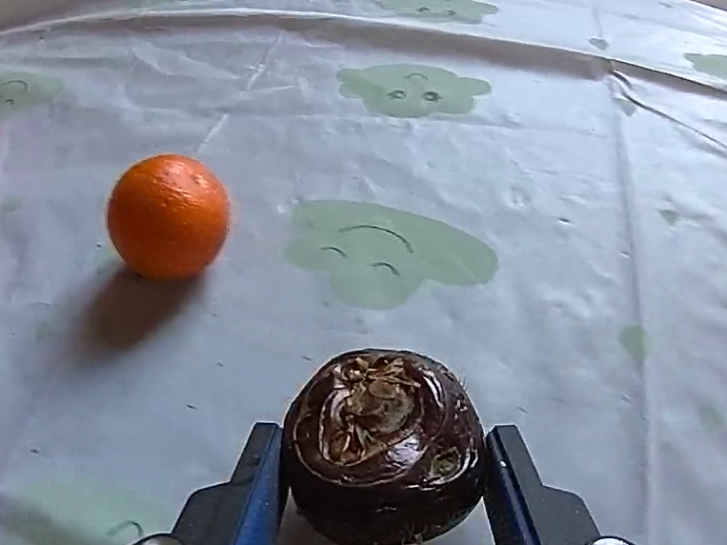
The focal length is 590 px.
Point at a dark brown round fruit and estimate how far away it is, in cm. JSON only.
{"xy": [379, 434], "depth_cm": 10.5}
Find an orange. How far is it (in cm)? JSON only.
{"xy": [168, 207], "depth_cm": 15.8}
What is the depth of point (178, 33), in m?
0.288
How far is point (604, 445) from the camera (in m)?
0.140
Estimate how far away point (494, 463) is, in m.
0.104
